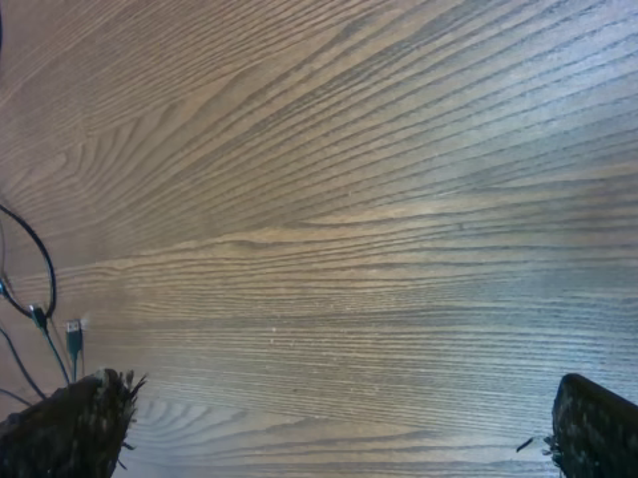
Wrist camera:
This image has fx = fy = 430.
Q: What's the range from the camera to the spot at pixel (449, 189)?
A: Approximately 26.0 cm.
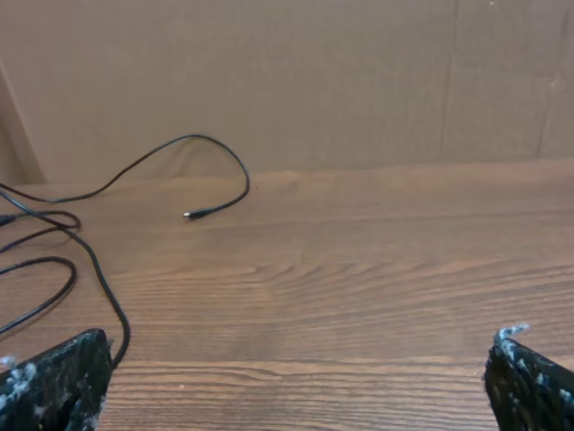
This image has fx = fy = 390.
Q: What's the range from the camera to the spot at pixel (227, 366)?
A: Approximately 30.4 cm.
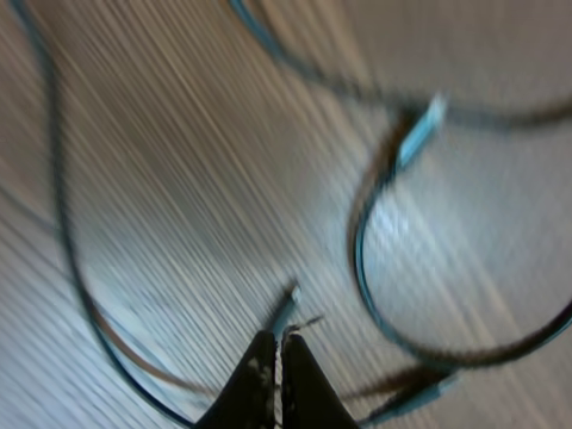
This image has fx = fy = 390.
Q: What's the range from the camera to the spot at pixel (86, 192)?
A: Approximately 18.2 cm.
